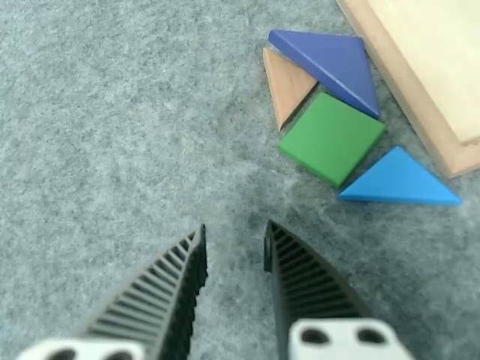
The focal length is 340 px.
Q: If the green square were slid straight up to the top edge of the photo, would it still be in the right half?
[A] no
[B] yes
A: [B]
Q: If a cursor that belongs on the blue triangle at (398,180) sat on the tan triangle at (287,82) instead, which way would it be off, right or left?
[A] left
[B] right
A: [A]
Q: Which way should the blue triangle at (398,180) slide to reach the nearer side edge of the photo, right or left?
[A] right
[B] left
A: [A]
Q: In a coordinate system for this image where y increases upward, would the green square get a lower y value than the purple triangle at (330,62)?
[A] no
[B] yes
A: [B]
Q: Which of the tan triangle at (287,82) or the green square leaves more empty space between itself and the bottom of the image?
[A] the green square
[B] the tan triangle
A: [B]
